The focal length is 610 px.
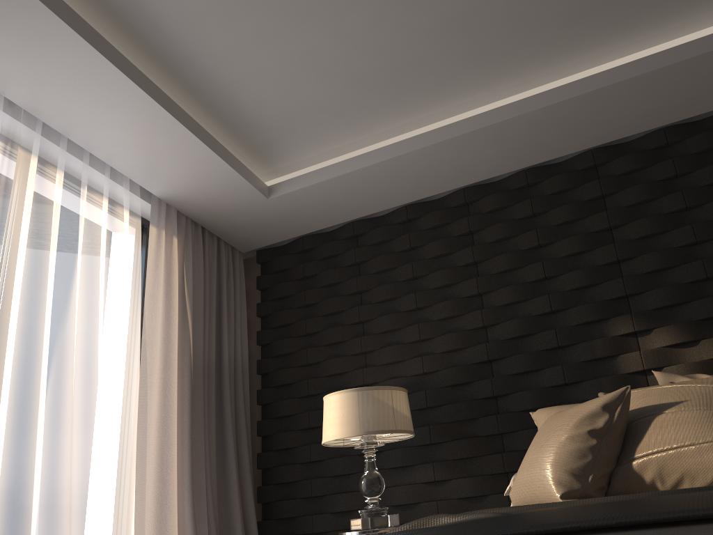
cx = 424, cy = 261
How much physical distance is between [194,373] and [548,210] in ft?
7.43

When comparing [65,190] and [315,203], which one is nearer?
[65,190]

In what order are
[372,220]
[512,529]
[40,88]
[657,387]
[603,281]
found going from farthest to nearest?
[372,220], [603,281], [40,88], [657,387], [512,529]

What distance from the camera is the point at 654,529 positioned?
3.83ft

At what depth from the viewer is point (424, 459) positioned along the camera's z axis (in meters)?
3.44

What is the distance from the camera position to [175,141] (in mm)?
3076

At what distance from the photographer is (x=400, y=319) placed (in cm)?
374

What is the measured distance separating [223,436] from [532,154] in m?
2.48

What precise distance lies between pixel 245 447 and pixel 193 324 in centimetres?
84

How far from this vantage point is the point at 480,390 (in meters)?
3.40

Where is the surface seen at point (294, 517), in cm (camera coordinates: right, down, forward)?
(-78, 153, 366)

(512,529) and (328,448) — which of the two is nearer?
(512,529)

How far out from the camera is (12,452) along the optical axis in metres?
2.43

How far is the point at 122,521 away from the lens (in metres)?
2.89

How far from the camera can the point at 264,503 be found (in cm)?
379

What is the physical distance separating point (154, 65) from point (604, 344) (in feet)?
8.47

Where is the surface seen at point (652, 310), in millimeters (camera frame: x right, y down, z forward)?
(1181, 252, 3162)

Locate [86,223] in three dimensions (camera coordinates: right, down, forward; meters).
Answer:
(-1.68, -0.19, 3.06)

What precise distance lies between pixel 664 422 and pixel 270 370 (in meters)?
2.70

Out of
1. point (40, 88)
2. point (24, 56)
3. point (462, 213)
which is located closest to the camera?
point (24, 56)

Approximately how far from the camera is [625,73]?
300cm

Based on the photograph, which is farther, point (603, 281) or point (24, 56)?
point (603, 281)

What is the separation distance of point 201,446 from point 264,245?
147 centimetres
